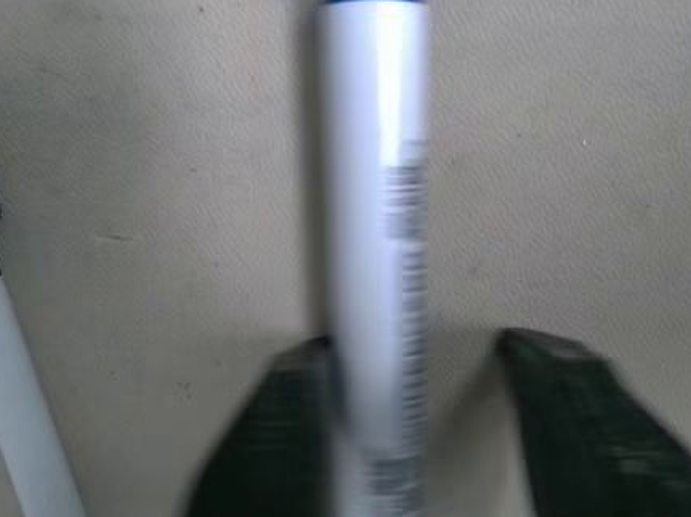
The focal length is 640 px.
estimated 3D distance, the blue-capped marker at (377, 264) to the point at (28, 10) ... 0.064 m.
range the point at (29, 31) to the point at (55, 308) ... 0.045 m.
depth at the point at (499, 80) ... 0.097 m.
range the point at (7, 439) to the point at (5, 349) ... 0.017 m.
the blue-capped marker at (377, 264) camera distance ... 0.093 m.
